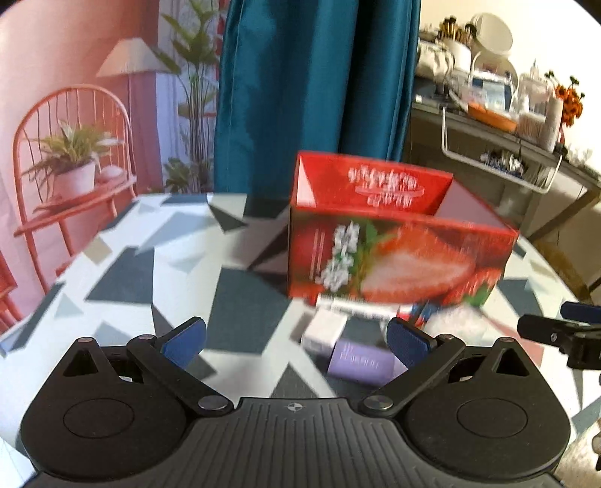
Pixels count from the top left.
Question: Along the viewing direction, how far away is the purple box seen at (360, 362)? Tell me briefly.
Answer: Estimated at 25.4 centimeters.

Question: How far from the plant seen at (70, 158) is the purple box seen at (360, 362)? Tell me briefly.
Answer: It's about 87.1 centimeters.

Question: Compute the depth of the red strawberry-print box seen at (395, 259) in camera coordinates. Tell me briefly.
Answer: Roughly 31.2 centimeters from the viewpoint.

